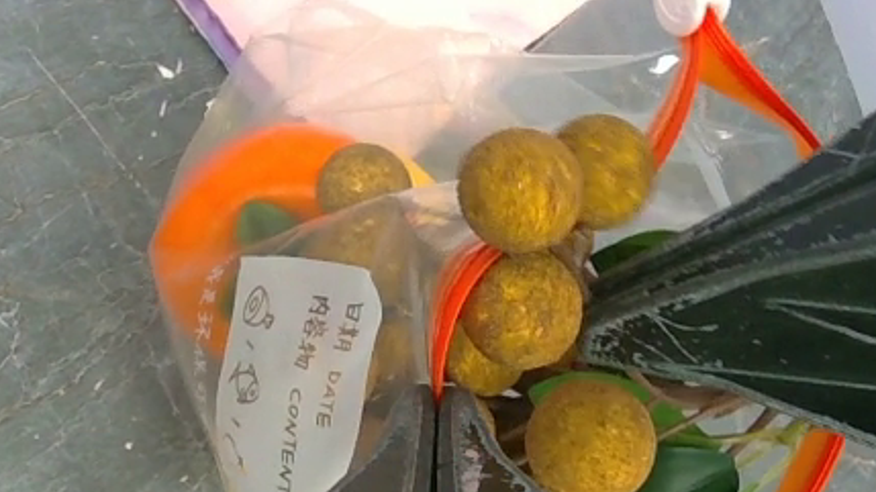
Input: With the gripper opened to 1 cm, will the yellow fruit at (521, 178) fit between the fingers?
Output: no
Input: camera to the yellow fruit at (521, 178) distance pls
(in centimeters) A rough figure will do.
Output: 13 cm
